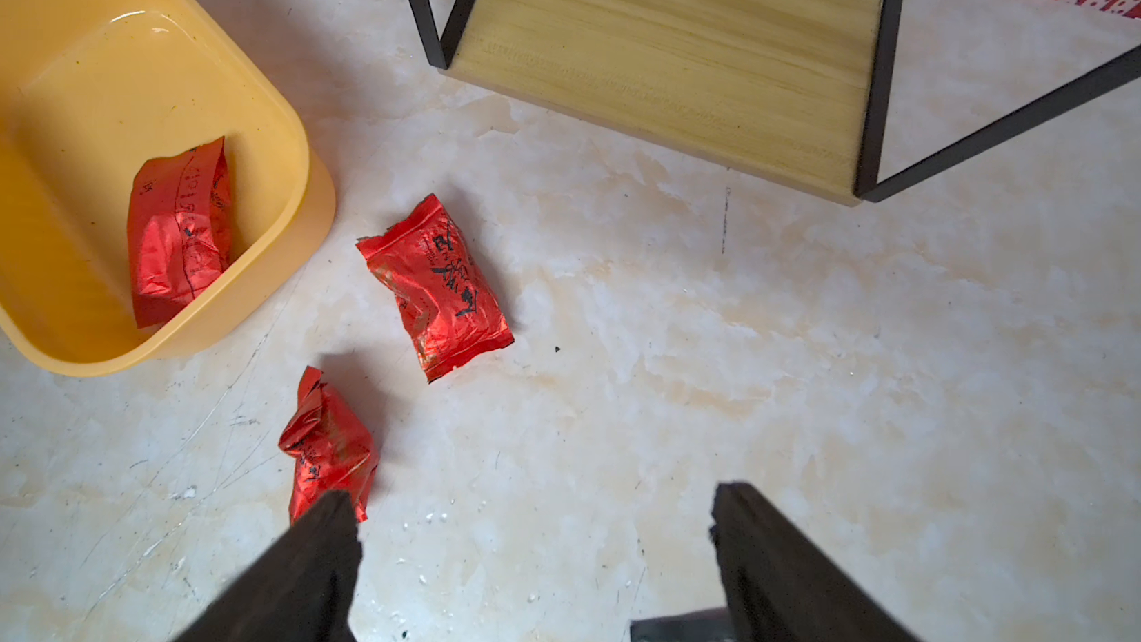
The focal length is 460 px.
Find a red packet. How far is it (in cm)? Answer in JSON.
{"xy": [420, 261], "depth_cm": 27.1}
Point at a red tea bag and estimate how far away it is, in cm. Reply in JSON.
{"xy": [328, 440], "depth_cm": 23.4}
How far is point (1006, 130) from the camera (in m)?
0.205
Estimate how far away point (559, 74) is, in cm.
31.9
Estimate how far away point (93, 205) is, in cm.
30.5
